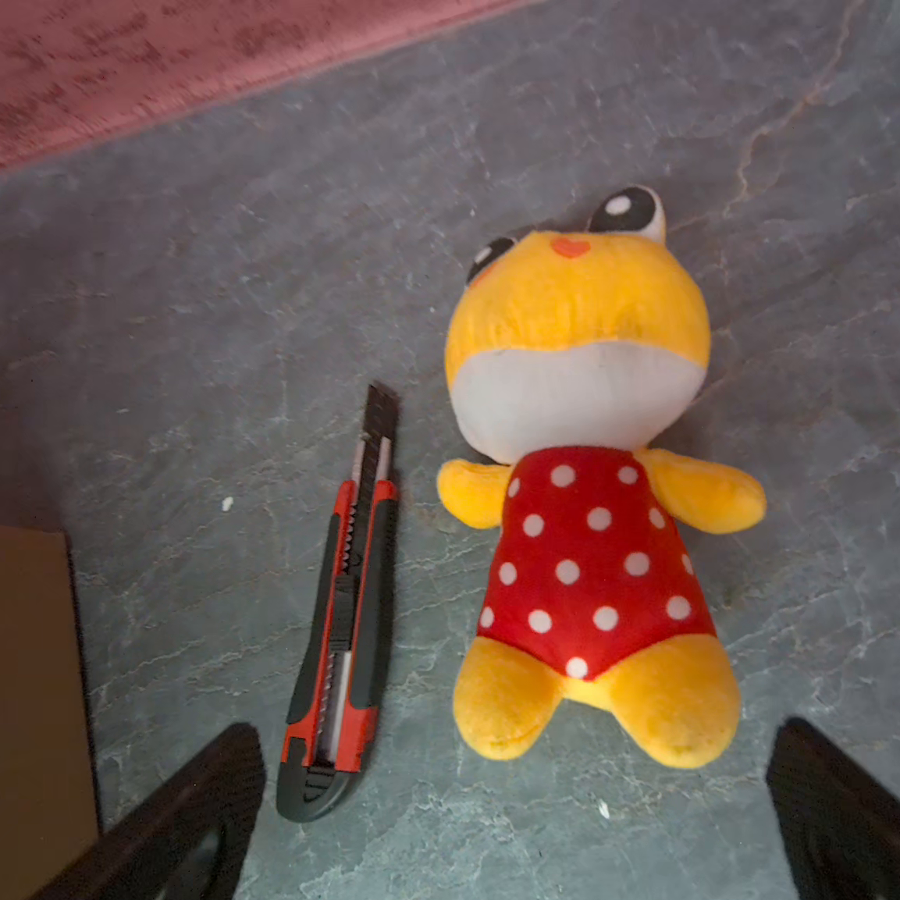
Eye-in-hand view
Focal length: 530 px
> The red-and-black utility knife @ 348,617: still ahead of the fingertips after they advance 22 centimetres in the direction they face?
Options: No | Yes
No
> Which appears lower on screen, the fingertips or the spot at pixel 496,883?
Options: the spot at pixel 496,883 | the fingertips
the spot at pixel 496,883
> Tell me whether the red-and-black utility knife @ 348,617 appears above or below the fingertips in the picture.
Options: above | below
above
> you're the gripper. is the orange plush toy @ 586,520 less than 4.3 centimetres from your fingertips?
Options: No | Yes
No
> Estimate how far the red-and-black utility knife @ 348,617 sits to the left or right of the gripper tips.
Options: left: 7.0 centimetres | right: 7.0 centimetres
left: 7.0 centimetres
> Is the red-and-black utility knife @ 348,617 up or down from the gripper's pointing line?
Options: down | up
down
